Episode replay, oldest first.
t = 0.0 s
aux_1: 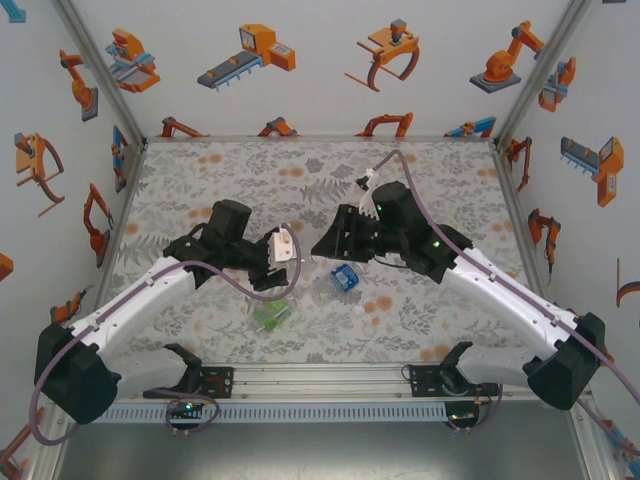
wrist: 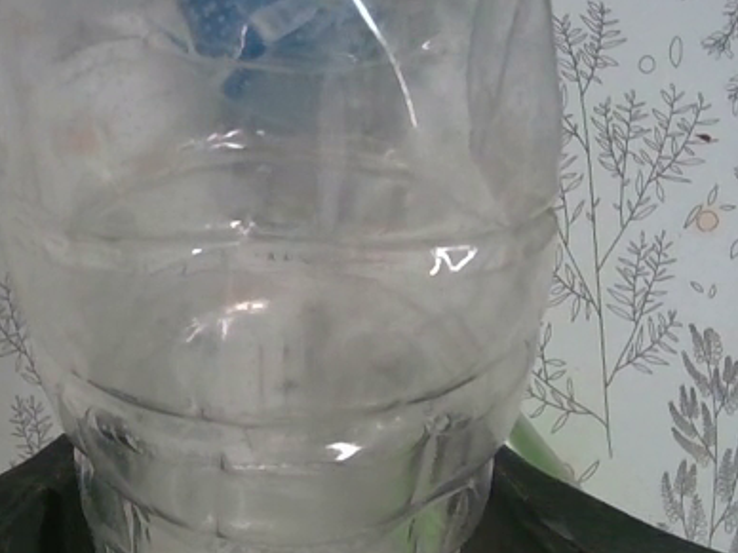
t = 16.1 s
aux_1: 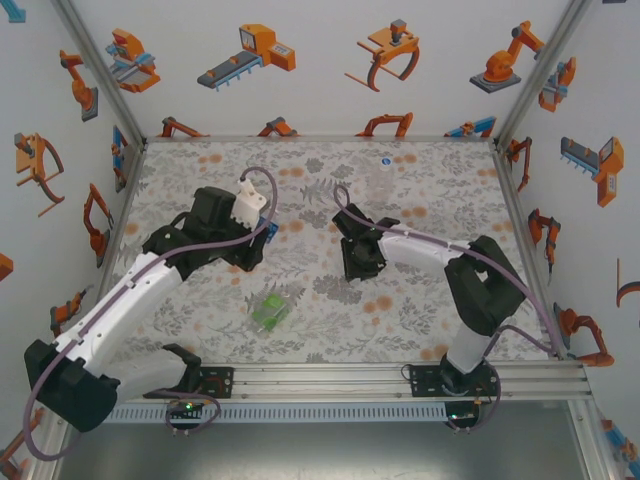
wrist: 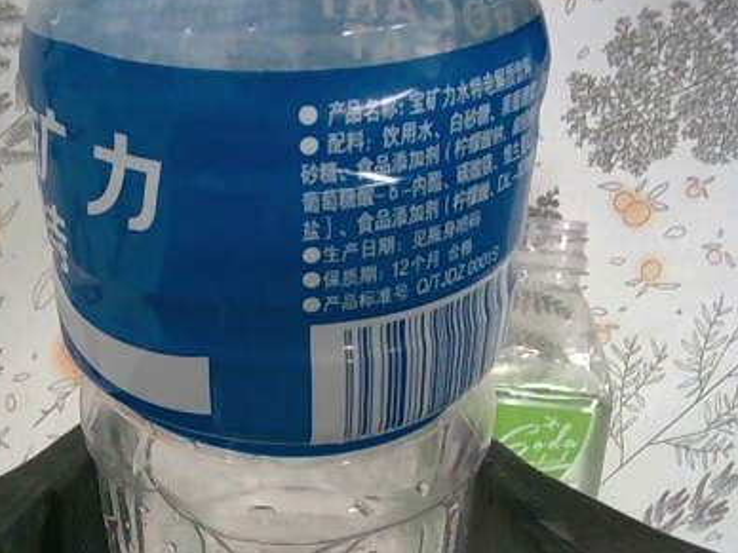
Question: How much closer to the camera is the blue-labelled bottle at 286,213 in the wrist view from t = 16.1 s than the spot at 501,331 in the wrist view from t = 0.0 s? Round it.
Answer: 22 cm

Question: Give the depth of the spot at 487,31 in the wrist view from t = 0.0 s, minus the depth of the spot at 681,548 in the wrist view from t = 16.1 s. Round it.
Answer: 23 cm

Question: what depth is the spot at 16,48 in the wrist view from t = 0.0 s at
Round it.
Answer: 31 cm

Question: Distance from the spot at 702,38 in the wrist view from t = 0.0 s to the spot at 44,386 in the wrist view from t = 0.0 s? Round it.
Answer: 29 cm

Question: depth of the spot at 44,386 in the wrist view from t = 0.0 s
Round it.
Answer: 29 cm

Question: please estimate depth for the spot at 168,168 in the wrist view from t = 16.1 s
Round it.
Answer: 7 cm

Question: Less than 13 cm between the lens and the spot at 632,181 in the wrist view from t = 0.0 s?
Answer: No

